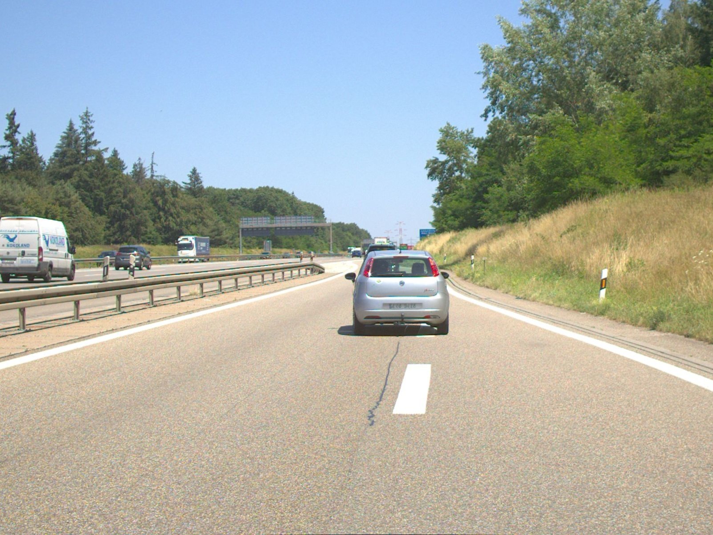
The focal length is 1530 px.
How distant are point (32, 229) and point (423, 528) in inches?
2191

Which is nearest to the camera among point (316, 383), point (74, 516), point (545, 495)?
point (74, 516)

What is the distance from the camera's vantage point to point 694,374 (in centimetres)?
1910

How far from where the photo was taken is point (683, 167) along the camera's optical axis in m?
79.2

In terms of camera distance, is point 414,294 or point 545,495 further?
point 414,294

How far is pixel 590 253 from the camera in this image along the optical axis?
49941 mm

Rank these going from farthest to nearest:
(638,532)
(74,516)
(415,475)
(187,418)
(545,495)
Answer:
(187,418) → (415,475) → (545,495) → (74,516) → (638,532)

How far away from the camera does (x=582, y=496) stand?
9.49m

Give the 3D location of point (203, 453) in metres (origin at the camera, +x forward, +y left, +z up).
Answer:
(11.48, 1.15, -1.39)

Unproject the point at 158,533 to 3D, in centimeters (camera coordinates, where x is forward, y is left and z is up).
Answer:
(824, 106, -142)

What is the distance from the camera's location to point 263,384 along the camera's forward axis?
1730cm

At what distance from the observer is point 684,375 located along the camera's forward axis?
18.7 meters

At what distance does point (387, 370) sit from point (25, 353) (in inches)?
221

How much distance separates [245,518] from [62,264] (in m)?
57.5

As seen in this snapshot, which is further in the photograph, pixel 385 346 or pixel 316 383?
pixel 385 346

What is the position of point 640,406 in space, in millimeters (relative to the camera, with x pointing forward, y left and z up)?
(14870, -2766, -1350)

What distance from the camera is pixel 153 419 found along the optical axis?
13699mm

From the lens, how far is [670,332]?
26798 mm

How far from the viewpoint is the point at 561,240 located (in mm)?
59931

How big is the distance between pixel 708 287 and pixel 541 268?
88.8 feet

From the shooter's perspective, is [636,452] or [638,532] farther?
[636,452]

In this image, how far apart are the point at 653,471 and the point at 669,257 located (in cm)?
2911

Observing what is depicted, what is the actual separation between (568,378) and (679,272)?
62.2 feet
